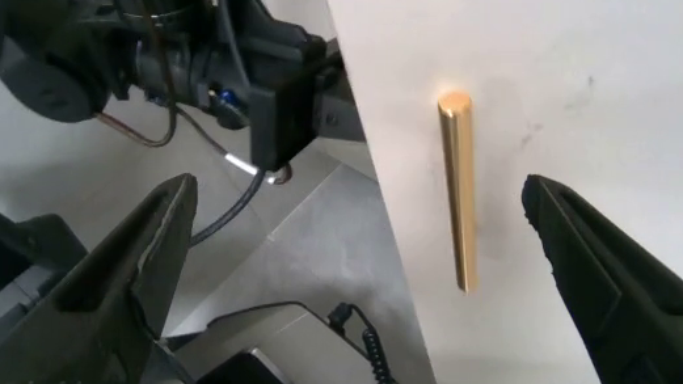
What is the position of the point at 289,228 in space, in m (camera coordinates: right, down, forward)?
(-0.124, 0.087, 1.010)

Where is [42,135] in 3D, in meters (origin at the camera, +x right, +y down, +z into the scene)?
(-0.427, -0.081, 0.601)

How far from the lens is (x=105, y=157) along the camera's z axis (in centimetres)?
67.6

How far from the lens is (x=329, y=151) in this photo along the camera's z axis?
0.985m

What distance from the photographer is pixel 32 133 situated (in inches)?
23.26

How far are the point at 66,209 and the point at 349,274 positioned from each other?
0.530m

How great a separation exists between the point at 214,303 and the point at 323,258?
0.262 metres

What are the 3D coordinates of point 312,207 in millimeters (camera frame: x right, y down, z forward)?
(-70, 38, 1025)

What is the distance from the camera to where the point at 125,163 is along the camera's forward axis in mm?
703

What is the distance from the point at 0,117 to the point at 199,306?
0.552 metres

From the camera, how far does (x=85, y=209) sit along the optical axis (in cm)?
69.3

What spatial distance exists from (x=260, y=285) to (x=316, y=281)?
0.131 m

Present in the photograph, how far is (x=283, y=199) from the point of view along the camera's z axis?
100.9 centimetres

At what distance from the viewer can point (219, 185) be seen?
2.821ft

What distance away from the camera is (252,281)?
3.126 feet

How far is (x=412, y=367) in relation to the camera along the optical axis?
2.495 feet

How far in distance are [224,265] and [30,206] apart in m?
0.421
